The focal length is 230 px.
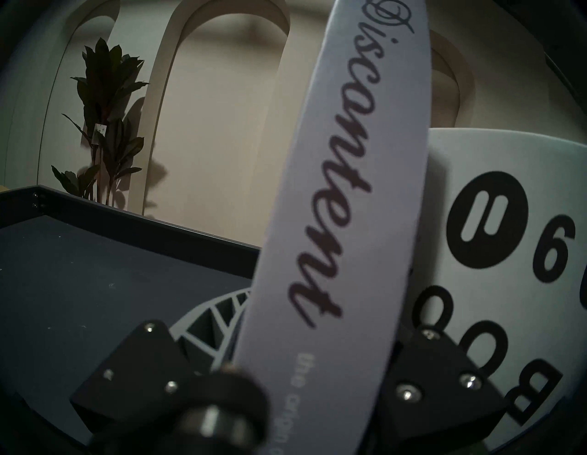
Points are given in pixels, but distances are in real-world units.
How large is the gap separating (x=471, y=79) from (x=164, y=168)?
2.248 meters

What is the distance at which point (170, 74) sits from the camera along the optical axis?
54.82 inches

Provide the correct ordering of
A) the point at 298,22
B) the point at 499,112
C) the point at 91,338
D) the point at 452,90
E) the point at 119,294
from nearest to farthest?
the point at 91,338, the point at 119,294, the point at 298,22, the point at 499,112, the point at 452,90

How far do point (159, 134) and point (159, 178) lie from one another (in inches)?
12.49

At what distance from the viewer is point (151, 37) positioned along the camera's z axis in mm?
1155

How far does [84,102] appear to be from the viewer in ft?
3.416

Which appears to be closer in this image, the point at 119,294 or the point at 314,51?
the point at 119,294

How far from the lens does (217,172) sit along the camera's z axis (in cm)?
154.6

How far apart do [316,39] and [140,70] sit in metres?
1.125

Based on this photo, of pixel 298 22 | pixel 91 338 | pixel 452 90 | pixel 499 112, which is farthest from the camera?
pixel 452 90

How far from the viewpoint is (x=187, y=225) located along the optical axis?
1636 millimetres

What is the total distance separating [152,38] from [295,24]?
92.4 cm

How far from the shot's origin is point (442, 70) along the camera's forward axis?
135.4 cm

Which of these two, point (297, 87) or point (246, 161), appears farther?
point (246, 161)

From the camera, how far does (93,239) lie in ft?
1.081

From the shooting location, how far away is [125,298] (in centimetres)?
23.4

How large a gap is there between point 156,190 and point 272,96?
107.3 cm

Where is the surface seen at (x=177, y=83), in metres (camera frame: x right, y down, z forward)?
(-0.795, -1.019, 1.410)

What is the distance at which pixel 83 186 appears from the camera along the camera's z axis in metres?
1.168

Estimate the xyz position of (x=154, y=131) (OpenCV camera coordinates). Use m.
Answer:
(-0.974, -0.701, 1.477)

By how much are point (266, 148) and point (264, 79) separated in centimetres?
52.2

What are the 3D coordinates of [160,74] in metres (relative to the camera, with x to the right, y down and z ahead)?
(-0.874, -1.038, 1.305)

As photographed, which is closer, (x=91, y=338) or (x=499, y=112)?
(x=91, y=338)
